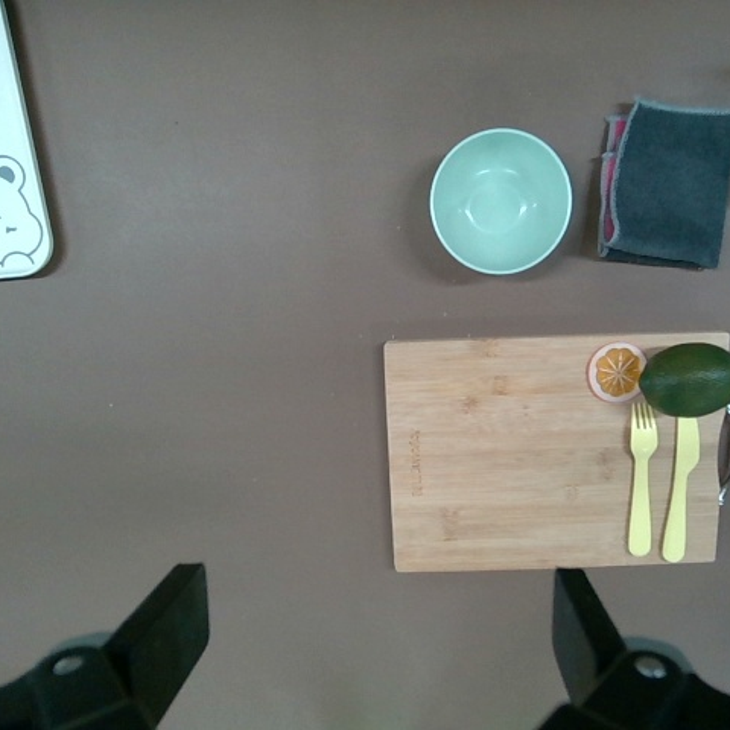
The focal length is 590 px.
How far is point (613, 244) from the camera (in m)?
0.519
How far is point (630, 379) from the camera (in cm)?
55.9
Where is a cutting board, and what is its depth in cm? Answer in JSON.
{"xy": [510, 463], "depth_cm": 58.2}
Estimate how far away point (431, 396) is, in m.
0.571
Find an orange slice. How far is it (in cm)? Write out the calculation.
Pixel: (615, 365)
Endpoints: (608, 400), (622, 342)
Size in the image = √((622 - 608)² + (400 - 342)²) = 60 px
Physical size ≈ 5.6 cm
Distance = focal length · physical size / size in the image = 590 · 5.6 / 60 = 55.1 cm
